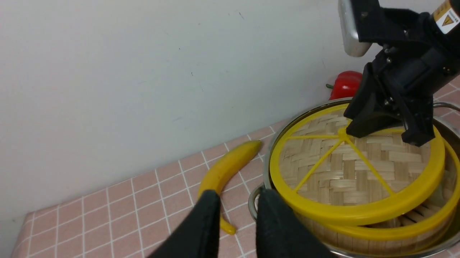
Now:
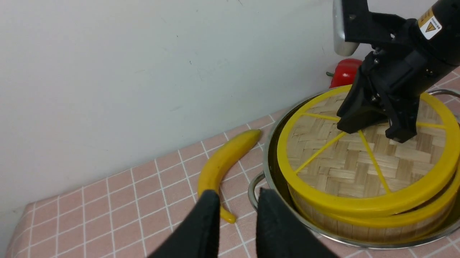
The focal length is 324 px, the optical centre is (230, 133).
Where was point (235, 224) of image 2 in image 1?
[235, 235]
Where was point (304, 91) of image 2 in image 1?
[304, 102]
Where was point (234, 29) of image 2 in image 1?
[235, 42]
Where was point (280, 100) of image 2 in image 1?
[280, 111]
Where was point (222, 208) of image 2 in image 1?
[222, 218]
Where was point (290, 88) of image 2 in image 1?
[291, 99]
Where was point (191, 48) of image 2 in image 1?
[193, 60]
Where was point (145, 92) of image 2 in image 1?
[146, 103]
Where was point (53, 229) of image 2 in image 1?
[52, 239]
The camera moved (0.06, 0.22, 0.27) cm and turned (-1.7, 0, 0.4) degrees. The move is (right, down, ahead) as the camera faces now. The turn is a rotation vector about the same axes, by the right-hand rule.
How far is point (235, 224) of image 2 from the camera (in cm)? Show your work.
Match in image 1: (235, 235)
Lens distortion: small
With the camera's turn undone = (235, 235) rotated by (1.7, 0, -0.4) degrees = (236, 224)
Parallax in x = 236 - 235 = 1 px, too small to triangulate
Depth by eye ≈ 48.6 cm
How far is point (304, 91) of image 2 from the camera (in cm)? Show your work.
Match in image 1: (304, 102)
Lens distortion: small
With the camera's turn undone = (304, 102) rotated by (1.7, 0, -0.4) degrees = (304, 92)
Parallax in y = 92 - 91 = 1 px, too small to triangulate
Depth by eye ≈ 61.9 cm
